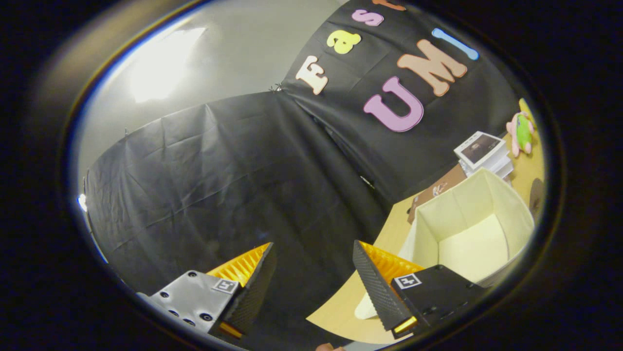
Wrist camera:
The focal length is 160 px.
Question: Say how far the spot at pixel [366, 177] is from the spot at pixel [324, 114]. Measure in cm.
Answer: I get 61.0 cm.

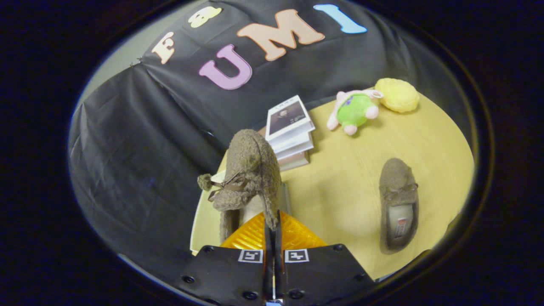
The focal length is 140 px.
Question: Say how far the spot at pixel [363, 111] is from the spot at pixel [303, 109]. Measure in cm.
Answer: I get 21.9 cm.

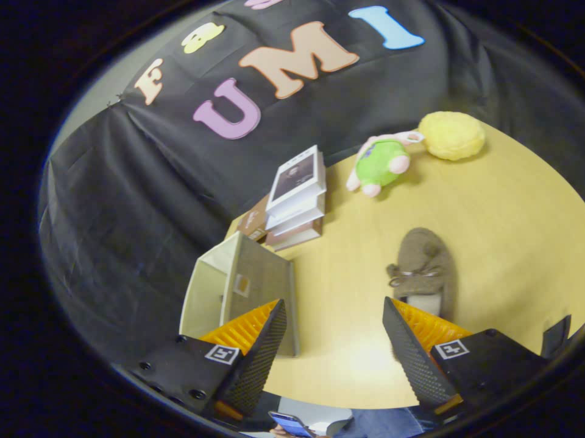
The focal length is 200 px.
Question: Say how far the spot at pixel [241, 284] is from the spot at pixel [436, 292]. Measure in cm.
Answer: I get 30.1 cm.

